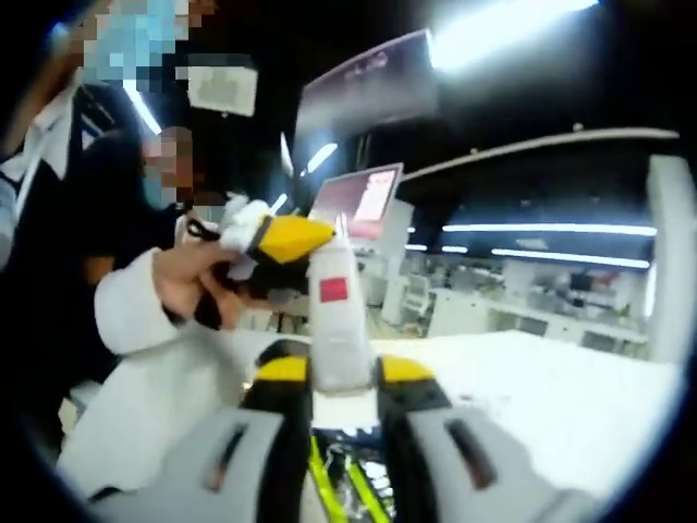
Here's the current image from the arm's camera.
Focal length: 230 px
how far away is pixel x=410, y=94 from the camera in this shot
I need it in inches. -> Depth: 18.6 in.
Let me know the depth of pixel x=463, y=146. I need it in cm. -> The depth is 265.0 cm.
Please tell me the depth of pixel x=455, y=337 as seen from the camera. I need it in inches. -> 22.6 in.
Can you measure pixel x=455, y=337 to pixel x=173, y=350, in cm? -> Roughly 65.1 cm in a straight line.
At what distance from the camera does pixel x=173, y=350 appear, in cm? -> I'd estimate 20.1 cm.
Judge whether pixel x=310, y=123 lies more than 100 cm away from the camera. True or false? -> False.
